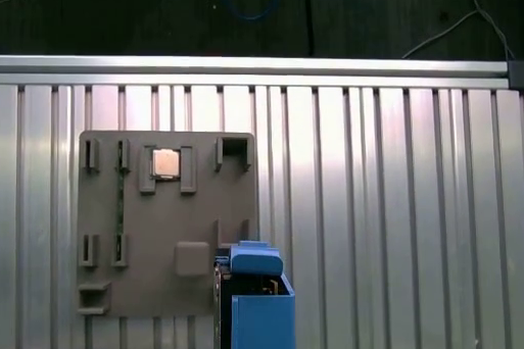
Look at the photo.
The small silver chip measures 3.0 centimetres across.
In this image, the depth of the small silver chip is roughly 46.6 centimetres.
